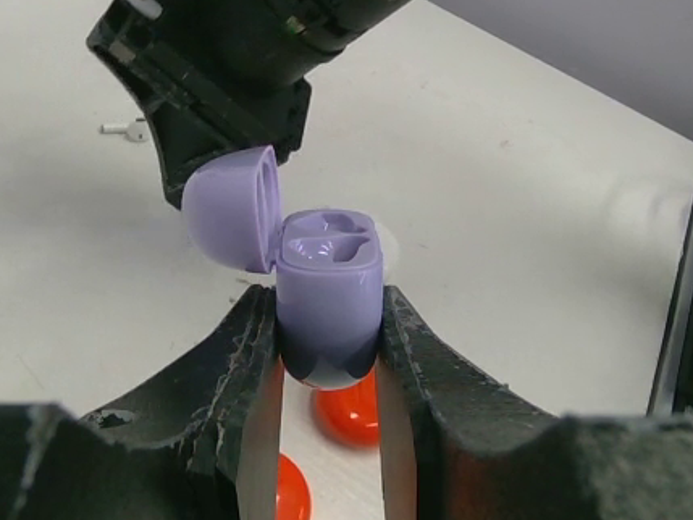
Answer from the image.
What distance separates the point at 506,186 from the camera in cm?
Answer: Looks like 51.0 centimeters.
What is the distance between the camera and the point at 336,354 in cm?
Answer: Approximately 11.8 centimeters.
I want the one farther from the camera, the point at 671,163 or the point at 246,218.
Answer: The point at 671,163 is further.
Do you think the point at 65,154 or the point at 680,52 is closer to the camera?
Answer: The point at 65,154 is in front.
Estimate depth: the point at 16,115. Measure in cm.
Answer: The point at 16,115 sits about 40.2 centimeters away.
